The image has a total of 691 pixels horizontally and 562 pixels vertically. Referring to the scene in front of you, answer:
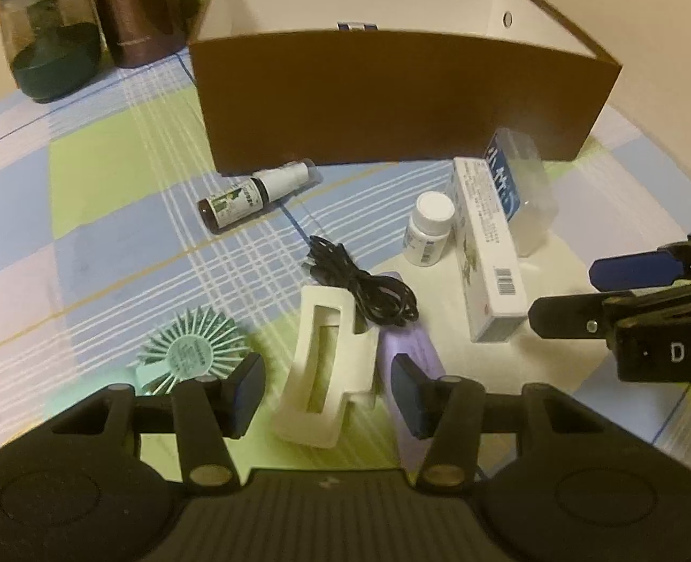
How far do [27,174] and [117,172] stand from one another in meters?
0.115

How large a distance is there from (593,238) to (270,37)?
29.0cm

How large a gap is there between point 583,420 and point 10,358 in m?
0.311

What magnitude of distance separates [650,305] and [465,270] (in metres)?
0.148

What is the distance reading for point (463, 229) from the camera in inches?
10.02

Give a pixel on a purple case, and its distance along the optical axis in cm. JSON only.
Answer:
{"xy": [407, 337], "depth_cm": 21.5}

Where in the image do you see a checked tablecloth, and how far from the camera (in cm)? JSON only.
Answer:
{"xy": [72, 204], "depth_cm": 27.3}

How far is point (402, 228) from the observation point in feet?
0.920

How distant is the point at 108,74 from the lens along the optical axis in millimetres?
380

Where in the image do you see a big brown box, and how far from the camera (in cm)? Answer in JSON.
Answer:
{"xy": [404, 102], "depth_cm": 26.2}

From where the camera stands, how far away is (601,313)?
0.447 feet

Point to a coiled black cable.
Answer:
[366,289]

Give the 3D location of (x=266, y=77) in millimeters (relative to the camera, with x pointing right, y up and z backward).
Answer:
(-50, 129, -228)

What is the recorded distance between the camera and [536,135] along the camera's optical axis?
30.3cm

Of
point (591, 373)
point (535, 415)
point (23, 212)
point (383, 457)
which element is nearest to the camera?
point (535, 415)

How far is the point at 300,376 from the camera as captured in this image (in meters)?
0.195

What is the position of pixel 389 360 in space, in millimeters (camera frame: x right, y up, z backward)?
(24, -43, -211)

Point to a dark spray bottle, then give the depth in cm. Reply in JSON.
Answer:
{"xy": [254, 193], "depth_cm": 26.4}

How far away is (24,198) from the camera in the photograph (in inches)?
10.71

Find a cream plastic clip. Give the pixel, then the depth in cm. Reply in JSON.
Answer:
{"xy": [323, 375], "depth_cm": 20.7}

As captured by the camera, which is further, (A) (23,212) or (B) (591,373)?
(A) (23,212)

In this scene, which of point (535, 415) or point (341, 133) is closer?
point (535, 415)

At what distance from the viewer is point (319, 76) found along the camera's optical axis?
23.3 cm
